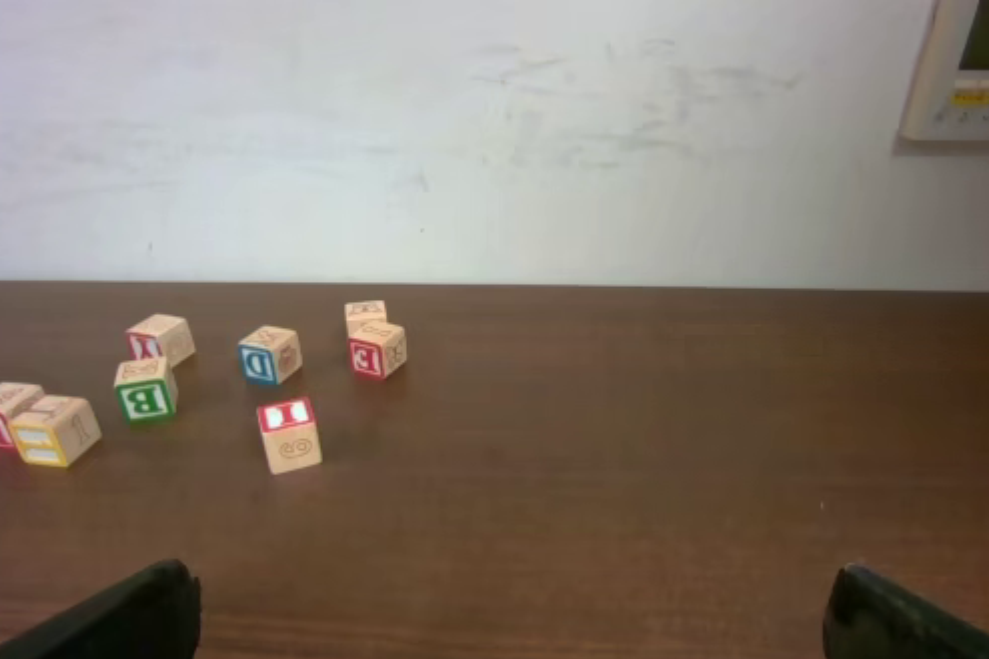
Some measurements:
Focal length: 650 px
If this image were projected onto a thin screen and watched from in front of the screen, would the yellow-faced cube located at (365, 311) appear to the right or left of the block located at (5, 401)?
Right.
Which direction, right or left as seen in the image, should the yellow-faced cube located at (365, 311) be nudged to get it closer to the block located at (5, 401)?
Left.
